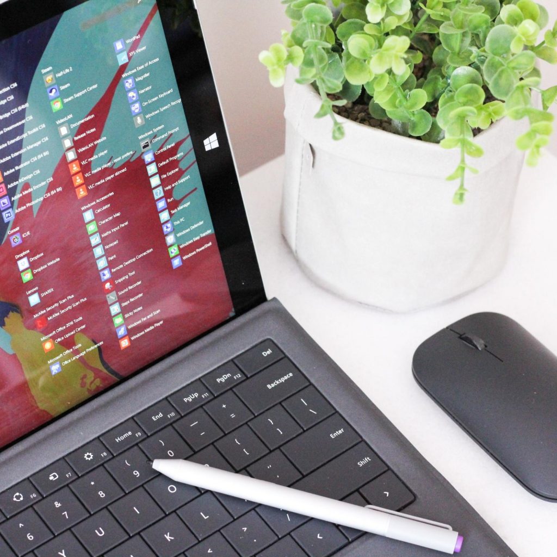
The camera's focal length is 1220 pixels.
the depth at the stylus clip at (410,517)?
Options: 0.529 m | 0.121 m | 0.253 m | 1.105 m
0.529 m
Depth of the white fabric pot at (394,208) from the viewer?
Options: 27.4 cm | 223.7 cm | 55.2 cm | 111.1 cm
55.2 cm
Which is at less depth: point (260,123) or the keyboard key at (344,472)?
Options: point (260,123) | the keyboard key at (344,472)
the keyboard key at (344,472)
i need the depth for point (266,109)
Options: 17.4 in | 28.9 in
28.9 in
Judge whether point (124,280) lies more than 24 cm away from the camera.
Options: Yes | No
Yes
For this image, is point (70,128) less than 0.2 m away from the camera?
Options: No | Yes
No
